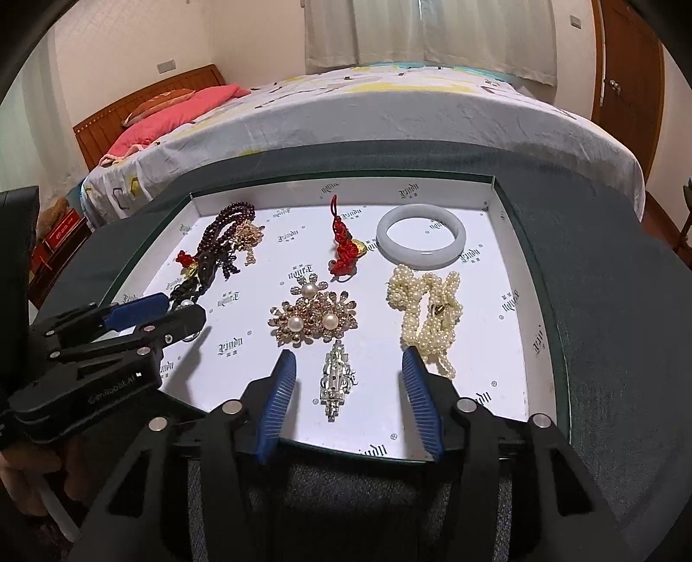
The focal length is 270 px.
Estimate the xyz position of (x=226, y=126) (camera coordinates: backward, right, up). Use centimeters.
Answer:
(-47.3, -28.0, 37.2)

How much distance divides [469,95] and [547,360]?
16.75 inches

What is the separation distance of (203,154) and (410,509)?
0.723 metres

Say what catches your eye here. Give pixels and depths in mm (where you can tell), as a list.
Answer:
- gold pearl brooch [313,318]: 150 mm
- red knot charm [344,247]: 186 mm
- pearl bracelet [427,311]
- white jade bangle [421,238]
- silver brooch [337,381]: 136 mm
- shallow white tray [510,346]: 131 mm

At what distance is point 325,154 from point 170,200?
0.292 m

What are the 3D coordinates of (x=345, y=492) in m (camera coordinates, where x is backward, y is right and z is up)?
(-0.098, -0.002, -0.095)

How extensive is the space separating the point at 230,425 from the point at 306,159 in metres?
0.397

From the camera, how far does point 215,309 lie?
18.1cm

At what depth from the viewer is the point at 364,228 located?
0.216 metres

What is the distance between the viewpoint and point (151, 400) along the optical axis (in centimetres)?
13.3

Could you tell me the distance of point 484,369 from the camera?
4.96 inches

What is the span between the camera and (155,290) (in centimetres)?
20.9

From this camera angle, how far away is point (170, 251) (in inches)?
9.61

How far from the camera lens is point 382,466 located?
10.4 centimetres

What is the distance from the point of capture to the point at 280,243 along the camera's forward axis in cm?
22.0

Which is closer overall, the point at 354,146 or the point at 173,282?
the point at 173,282

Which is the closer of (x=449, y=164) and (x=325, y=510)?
(x=325, y=510)

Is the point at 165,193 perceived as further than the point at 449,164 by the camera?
Yes
